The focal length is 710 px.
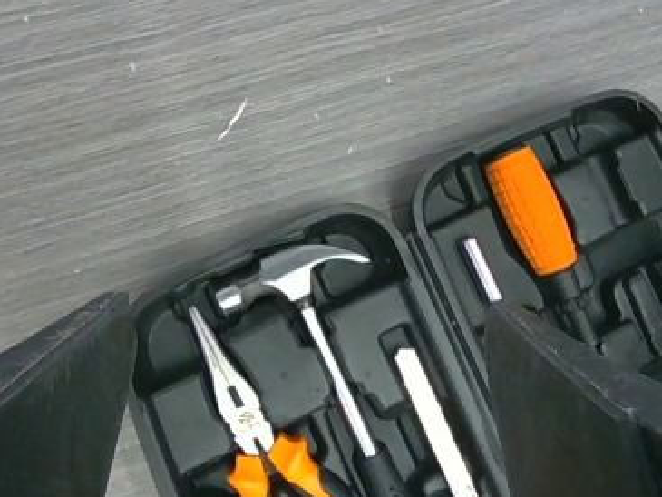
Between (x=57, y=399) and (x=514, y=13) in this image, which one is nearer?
(x=57, y=399)

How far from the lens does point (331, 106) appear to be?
0.365 meters

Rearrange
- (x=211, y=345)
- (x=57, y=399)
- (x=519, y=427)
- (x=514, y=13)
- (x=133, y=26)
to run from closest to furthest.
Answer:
(x=57, y=399) < (x=519, y=427) < (x=211, y=345) < (x=133, y=26) < (x=514, y=13)

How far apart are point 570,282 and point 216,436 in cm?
18.4

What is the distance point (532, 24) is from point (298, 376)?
22.7 cm

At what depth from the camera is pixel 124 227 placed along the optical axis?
0.345m

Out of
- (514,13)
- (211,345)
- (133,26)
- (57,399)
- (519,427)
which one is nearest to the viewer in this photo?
(57,399)

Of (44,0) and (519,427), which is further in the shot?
(44,0)

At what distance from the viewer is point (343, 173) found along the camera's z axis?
0.365 m

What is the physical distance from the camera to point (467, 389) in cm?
33.7

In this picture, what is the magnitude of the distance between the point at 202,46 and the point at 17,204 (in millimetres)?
119

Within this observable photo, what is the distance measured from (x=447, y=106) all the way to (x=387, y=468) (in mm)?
186

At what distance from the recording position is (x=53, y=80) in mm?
343

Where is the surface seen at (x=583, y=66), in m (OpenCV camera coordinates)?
(0.138, -0.100, 0.389)

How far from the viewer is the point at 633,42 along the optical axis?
0.394 meters

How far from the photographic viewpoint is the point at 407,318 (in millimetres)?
338

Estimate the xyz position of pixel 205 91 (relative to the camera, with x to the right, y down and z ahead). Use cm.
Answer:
(-6.3, -7.9, 35.5)

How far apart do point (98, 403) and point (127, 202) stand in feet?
0.774

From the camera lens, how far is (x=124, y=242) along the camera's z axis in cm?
34.5

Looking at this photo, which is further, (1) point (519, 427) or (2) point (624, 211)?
(2) point (624, 211)

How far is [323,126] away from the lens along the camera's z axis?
0.364 meters

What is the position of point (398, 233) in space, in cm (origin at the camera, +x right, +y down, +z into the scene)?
(3.1, -0.7, 33.2)

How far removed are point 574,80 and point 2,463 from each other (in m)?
0.366
